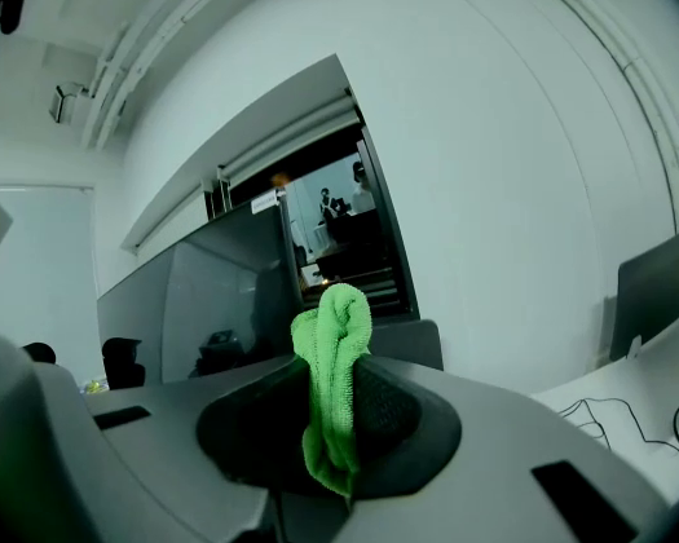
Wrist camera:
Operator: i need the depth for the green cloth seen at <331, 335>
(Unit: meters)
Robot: Approximately 0.091 m.
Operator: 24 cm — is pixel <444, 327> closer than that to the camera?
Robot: No.
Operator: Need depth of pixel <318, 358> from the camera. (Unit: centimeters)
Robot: Somewhere near 8.9 cm.
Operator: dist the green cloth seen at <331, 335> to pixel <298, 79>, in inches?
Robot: About 30.3 in apart.
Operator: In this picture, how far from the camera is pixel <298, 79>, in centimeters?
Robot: That's 46.6 cm.
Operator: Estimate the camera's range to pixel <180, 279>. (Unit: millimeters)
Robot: Estimated at 139 mm.
